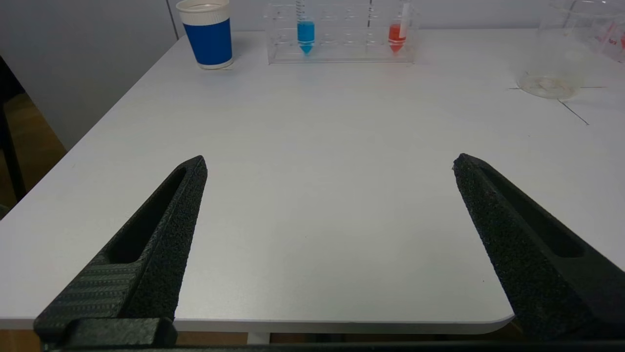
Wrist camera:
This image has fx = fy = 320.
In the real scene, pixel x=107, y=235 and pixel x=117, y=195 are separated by 5 cm, point to point.
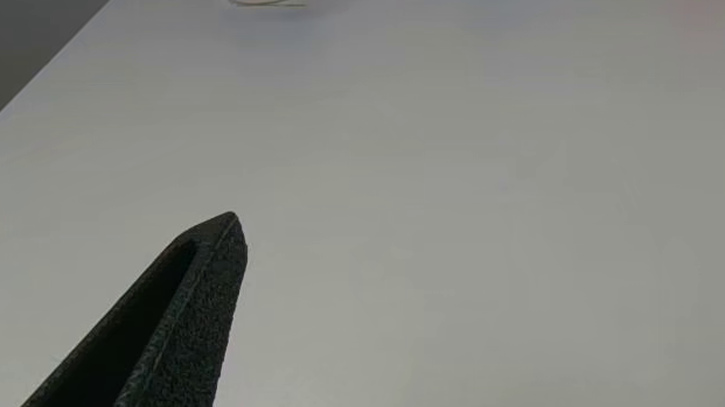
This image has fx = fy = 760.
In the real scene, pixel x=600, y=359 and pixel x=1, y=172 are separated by 31 cm, point to point.
